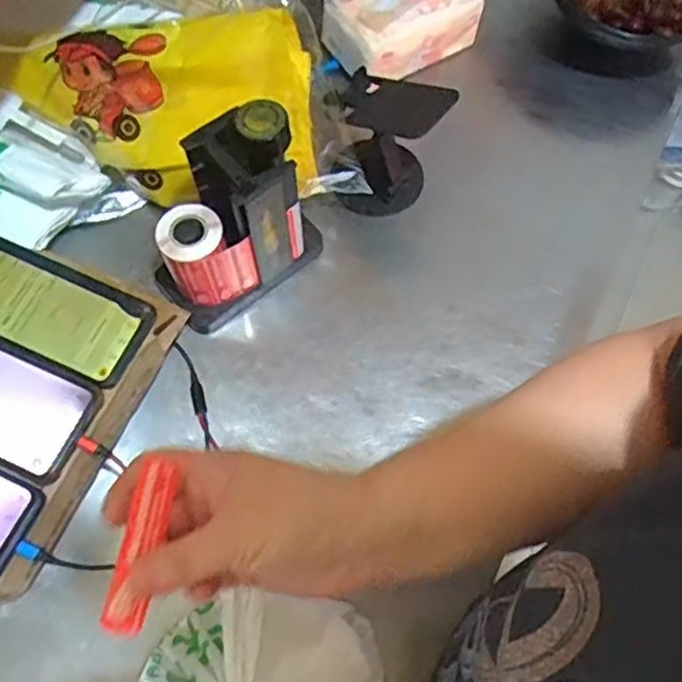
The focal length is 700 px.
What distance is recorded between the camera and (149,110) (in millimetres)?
598

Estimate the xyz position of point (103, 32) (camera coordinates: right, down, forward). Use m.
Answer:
(-0.200, -0.260, 0.589)

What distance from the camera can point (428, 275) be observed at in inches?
26.28

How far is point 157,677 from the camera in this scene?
0.474m

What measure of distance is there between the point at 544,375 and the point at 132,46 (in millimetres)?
435

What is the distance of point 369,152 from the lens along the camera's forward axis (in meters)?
0.627

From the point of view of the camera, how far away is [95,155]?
0.640 meters

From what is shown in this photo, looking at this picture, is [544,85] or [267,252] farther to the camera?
[544,85]

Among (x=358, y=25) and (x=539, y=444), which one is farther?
(x=358, y=25)

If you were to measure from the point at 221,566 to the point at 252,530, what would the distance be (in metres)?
0.020

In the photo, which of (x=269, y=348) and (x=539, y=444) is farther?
(x=269, y=348)

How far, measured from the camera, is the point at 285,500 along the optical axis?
1.053 ft

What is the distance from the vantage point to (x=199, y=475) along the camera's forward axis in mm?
340

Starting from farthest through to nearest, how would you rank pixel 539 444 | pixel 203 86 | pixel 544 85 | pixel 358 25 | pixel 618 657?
1. pixel 544 85
2. pixel 358 25
3. pixel 203 86
4. pixel 539 444
5. pixel 618 657

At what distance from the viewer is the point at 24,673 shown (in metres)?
0.544

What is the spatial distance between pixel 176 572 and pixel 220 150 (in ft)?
1.077

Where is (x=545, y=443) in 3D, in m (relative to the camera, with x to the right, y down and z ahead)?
(0.102, 0.051, 0.349)

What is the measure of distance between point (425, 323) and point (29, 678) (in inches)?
16.99

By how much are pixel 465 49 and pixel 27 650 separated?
0.709 meters

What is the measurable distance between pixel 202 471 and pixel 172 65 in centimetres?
38.0

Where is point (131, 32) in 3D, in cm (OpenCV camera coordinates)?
(-17.6, -25.8, 58.6)

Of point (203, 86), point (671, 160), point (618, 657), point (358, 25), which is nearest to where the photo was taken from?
point (618, 657)

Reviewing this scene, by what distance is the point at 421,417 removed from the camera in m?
0.594
